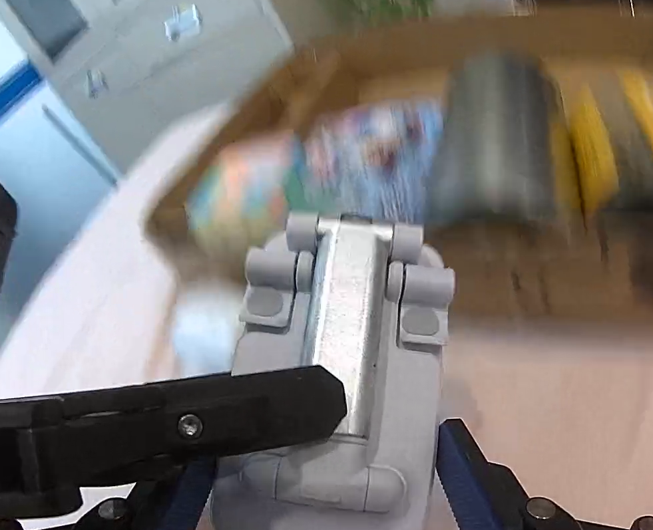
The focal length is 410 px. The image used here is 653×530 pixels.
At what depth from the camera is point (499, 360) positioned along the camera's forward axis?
203 millimetres

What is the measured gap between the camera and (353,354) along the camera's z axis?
0.106 m

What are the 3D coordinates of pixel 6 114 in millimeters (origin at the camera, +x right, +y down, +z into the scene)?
(-1188, -615, 1141)

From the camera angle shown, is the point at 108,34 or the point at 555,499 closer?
the point at 555,499

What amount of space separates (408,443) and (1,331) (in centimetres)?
189.2

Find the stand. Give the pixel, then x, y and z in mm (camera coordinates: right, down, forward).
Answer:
[346, 363], at (5, 25, 105)

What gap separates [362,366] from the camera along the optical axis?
0.105m

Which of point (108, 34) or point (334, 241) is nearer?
point (334, 241)

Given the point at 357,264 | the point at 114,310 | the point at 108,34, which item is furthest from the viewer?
the point at 108,34

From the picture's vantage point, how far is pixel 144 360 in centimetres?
32.8

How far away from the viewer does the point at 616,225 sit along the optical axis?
0.165m

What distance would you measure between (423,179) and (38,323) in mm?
549

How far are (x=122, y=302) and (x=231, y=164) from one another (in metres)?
0.236

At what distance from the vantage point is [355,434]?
0.097 meters

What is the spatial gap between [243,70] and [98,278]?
25.22 inches

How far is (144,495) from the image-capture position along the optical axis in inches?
2.90

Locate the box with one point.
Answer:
[626,290]

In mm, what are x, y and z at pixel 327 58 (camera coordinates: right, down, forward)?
(2, -268, 488)

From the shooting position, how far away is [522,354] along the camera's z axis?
0.198 meters
